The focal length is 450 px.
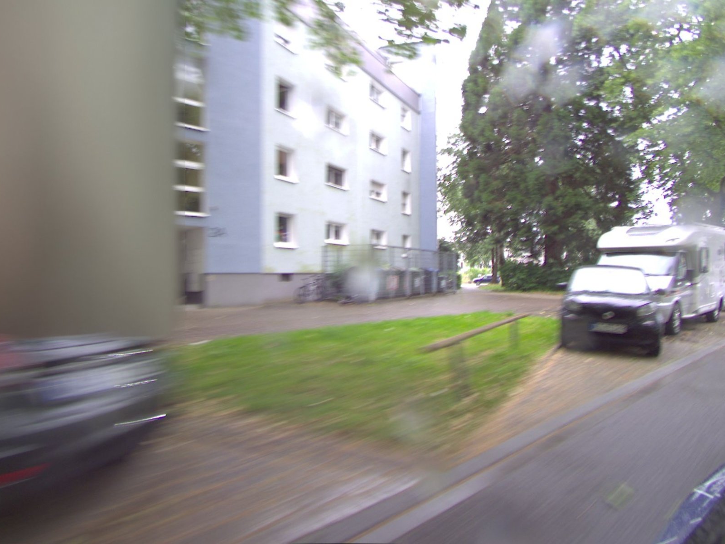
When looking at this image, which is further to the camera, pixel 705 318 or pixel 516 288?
pixel 516 288

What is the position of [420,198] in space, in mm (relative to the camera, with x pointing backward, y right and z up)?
(-31807, 4084, 4992)

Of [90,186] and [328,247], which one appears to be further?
[328,247]

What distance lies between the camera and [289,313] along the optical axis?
1355 cm

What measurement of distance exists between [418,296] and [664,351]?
43.0 feet

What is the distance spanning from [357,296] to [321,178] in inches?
261

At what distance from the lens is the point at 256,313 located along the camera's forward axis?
13495 millimetres

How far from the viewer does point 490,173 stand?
90.8ft

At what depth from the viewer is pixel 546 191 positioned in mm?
25138

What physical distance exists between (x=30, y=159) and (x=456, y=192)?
124ft

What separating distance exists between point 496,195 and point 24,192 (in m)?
23.2

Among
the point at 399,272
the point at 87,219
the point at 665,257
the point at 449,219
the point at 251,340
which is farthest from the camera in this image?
the point at 449,219

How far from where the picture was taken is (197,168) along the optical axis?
602 inches

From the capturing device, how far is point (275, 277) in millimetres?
18338

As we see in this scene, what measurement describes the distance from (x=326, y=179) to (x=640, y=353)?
16.4m

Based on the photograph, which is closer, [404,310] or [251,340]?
[251,340]

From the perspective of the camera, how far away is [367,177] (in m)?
25.2

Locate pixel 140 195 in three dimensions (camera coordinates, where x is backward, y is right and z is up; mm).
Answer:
(-13557, -6834, 2261)

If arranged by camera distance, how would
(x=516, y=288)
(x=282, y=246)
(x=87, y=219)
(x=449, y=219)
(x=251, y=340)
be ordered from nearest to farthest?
(x=251, y=340) < (x=87, y=219) < (x=282, y=246) < (x=516, y=288) < (x=449, y=219)

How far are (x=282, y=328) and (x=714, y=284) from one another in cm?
1149

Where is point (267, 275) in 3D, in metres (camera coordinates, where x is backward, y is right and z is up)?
(-17.92, -3.81, -0.14)

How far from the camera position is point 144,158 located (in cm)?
1335

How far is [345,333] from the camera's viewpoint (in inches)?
360
